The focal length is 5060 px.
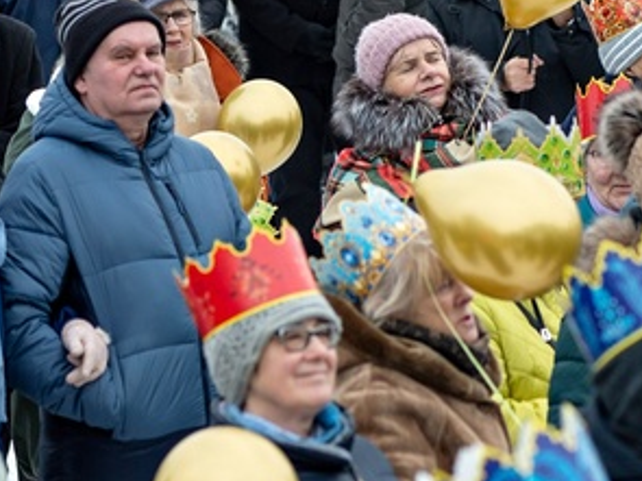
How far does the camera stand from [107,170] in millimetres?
12605

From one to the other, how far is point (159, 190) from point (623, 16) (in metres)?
4.43

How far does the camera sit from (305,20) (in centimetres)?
2186

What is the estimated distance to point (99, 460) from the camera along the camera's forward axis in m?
12.4

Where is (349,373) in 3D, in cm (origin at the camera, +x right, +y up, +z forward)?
(6, -29, 1092)

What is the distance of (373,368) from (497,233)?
404 millimetres

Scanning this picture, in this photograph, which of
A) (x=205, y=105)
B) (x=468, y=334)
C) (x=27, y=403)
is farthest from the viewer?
(x=205, y=105)

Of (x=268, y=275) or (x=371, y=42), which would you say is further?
(x=371, y=42)

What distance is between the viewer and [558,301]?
13.1 meters

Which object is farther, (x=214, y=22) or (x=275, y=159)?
(x=214, y=22)

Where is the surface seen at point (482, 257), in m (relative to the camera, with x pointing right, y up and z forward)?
(0.35, -0.04, 10.89)

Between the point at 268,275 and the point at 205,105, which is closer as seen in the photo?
the point at 268,275

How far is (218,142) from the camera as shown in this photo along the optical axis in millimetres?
14514

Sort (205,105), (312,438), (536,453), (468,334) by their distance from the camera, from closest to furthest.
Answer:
(536,453)
(312,438)
(468,334)
(205,105)

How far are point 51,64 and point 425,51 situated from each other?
374cm

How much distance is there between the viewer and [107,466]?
12.4 meters

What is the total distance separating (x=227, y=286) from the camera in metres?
9.97

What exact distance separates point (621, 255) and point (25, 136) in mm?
6241

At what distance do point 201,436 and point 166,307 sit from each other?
3.32 m

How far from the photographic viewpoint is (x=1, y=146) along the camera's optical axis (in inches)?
673

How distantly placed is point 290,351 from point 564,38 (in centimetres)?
887

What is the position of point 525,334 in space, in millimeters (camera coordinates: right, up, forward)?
(502, -230, 12460)

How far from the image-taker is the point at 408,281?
11.3m
